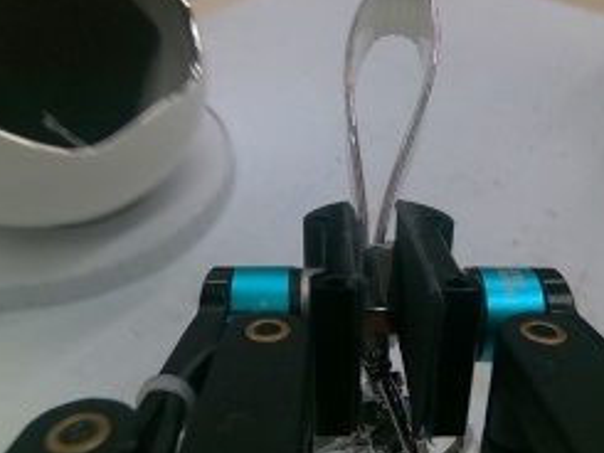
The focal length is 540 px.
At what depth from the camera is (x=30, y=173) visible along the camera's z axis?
19.5 centimetres

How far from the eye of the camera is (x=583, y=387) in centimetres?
6.0

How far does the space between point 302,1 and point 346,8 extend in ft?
0.129

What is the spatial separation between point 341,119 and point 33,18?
177 millimetres

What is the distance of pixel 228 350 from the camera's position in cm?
6.9

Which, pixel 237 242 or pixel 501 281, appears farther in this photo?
pixel 237 242

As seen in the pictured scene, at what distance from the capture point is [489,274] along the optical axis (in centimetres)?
8.5

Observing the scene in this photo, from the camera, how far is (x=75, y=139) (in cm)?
22.5

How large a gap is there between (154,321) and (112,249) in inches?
1.51

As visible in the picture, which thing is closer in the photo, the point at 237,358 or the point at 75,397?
the point at 237,358

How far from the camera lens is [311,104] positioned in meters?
0.345

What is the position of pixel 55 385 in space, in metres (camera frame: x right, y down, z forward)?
(-0.093, 0.060, 0.204)

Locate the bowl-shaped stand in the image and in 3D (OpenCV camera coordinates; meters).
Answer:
(25, 171), at (-0.097, -0.019, 0.193)

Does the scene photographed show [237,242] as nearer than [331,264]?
No

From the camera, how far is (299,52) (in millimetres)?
395

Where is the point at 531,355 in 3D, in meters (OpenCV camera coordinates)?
(0.029, 0.017, 0.067)

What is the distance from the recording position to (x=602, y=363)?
6.4 cm

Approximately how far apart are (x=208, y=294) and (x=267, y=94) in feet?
0.919
